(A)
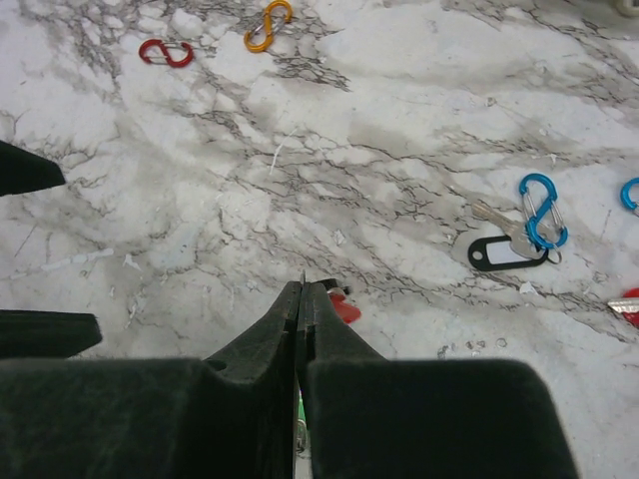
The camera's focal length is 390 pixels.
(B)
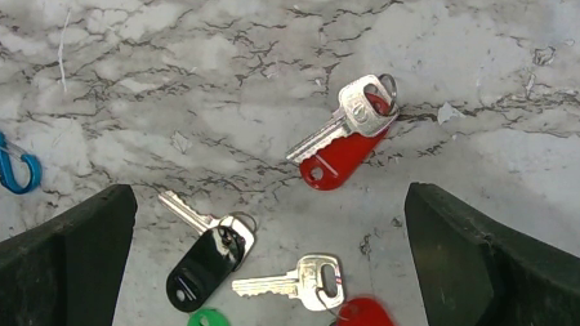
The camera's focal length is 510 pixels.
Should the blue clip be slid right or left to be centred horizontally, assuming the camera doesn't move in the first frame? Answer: Left
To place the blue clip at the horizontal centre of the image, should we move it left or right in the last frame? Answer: Right
